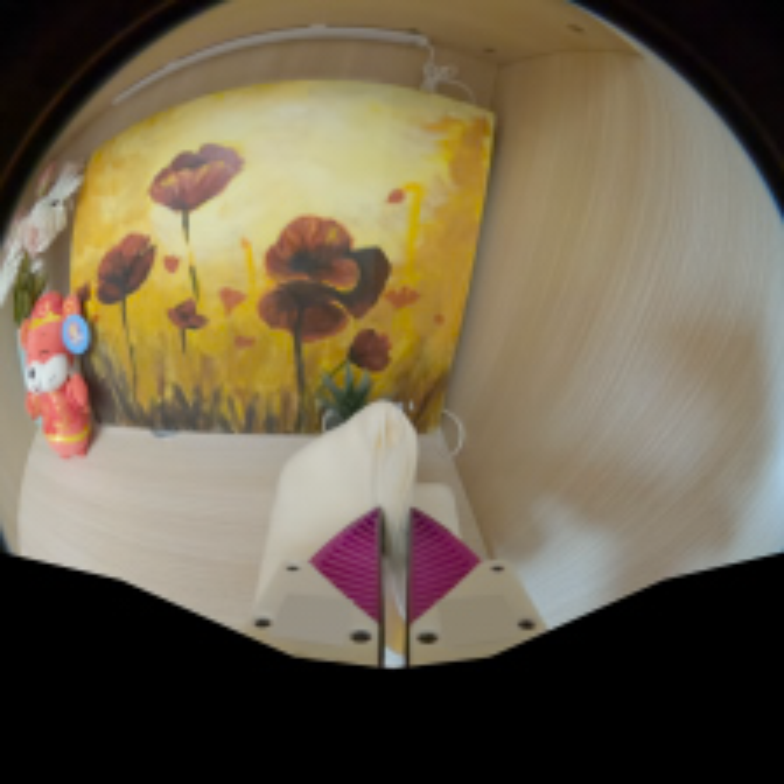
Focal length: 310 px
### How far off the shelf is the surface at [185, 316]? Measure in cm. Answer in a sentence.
Its height is 15 cm.

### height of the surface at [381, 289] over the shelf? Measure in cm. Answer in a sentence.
Its height is 18 cm.

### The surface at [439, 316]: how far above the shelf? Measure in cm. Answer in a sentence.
Its height is 15 cm.

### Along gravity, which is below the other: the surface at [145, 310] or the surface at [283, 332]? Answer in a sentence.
It's the surface at [283, 332].

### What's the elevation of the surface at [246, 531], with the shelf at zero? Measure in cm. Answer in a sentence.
It's 0 cm up.

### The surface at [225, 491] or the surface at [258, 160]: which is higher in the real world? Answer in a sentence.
It's the surface at [258, 160].

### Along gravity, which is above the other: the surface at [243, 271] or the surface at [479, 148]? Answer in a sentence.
The surface at [479, 148] is higher.

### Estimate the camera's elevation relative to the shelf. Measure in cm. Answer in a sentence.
The camera is at 28 cm.

